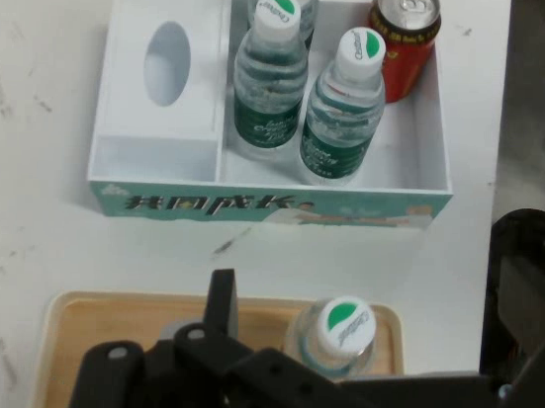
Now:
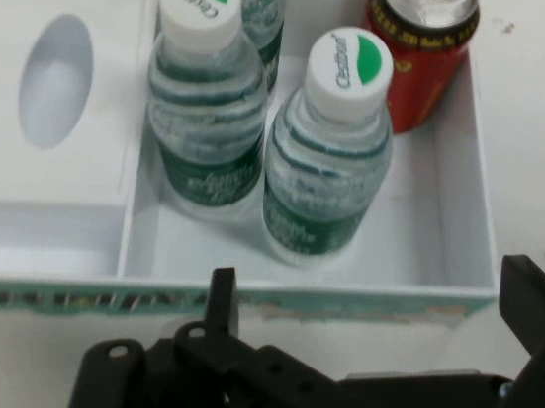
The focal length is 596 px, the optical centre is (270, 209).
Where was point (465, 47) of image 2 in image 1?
[432, 42]
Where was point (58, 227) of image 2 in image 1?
[169, 158]
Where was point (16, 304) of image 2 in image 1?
[140, 208]
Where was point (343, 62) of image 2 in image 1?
[358, 46]
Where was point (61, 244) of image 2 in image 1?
[166, 172]
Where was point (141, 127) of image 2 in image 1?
[225, 93]
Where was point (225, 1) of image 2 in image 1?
[292, 12]
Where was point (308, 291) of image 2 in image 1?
[332, 194]
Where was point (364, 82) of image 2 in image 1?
[370, 56]
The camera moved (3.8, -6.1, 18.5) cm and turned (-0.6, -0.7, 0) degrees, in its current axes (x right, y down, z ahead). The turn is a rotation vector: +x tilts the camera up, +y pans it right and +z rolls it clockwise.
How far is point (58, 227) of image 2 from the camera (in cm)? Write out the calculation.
Match in image 1: (169, 158)
Lens distortion: small
Corrected for the turn = (169, 158) rotated by (0.6, 0.7, 0) degrees = (176, 152)
Shift in x = 176 - 58 = 118 px
Pixels from centre = 176 - 270 = -94 px
Depth = (focal length * move right - pixels from centre * move ahead) / shift = (596 * 3.8 - (-94) * 18.5) / 118 = (2264.8 - (-1739)) / 118 = 4003.8 / 118 = 33.9 cm
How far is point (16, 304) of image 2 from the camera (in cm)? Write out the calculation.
Match in image 1: (140, 208)
Lens distortion: small
Corrected for the turn = (140, 208) rotated by (0.6, 0.7, 0) degrees = (148, 202)
Shift in x = 148 - 16 = 132 px
Pixels from centre = 148 - 270 = -122 px
Depth = (focal length * move right - pixels from centre * move ahead) / shift = (596 * 3.8 - (-122) * 18.5) / 132 = (2264.8 - (-2257)) / 132 = 4521.8 / 132 = 34.3 cm
